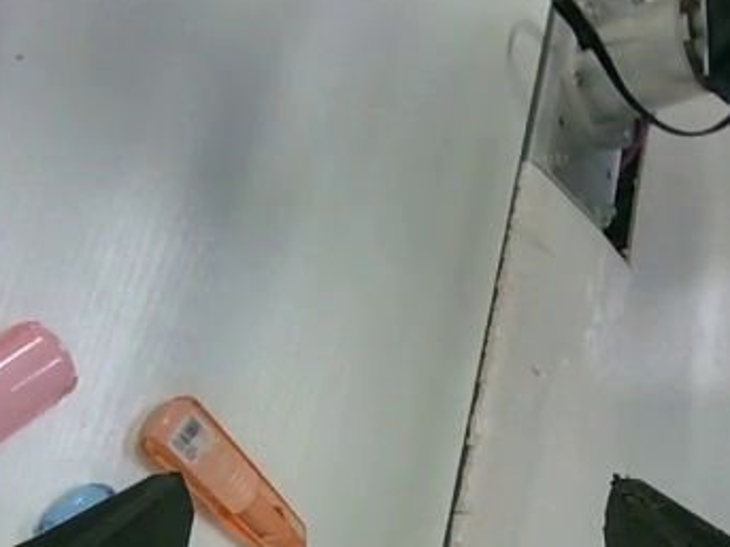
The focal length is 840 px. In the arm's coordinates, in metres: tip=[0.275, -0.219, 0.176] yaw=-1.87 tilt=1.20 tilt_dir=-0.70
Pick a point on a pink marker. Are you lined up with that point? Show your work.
Pink marker: at (20, 373)
Going straight down, the gripper lands at: (28, 516)
Gap right in the image: about -0.009 m
Gap up in the image: about 0.044 m
Image right, in the arm's axes = (cos(yaw), sin(yaw)) = (cos(-1.87), sin(-1.87)) = (-0.295, -0.956)
Image up, in the arm's axes = (-sin(yaw), cos(yaw)) = (0.956, -0.295)
Move = gap right * image right + gap up * image up = -0.009 * (-0.295, -0.956) + 0.044 * (0.956, -0.295) = (0.045, -0.004) m
Target = tip + move = (0.275, -0.219) + (0.045, -0.004) = (0.320, -0.223) m
Length of the move = sqrt(0.045^2 + (-0.004)^2) = 0.045 m
Lined up (within 0.02 m)? 0.045 >= 0.02, so no
